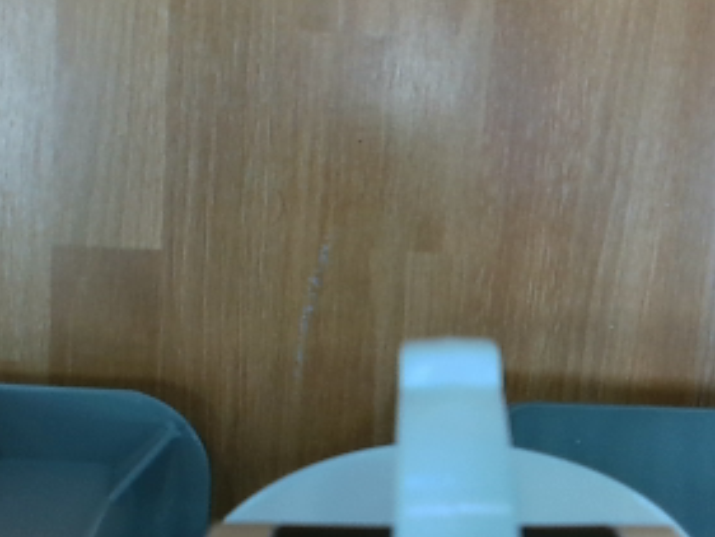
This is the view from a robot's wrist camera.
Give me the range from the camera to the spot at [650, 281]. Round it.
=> 21 centimetres
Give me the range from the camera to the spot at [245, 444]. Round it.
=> 21 centimetres
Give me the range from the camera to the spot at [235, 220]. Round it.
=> 20 centimetres
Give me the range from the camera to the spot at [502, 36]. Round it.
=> 20 centimetres
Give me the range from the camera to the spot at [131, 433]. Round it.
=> 20 centimetres
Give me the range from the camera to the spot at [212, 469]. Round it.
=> 21 centimetres
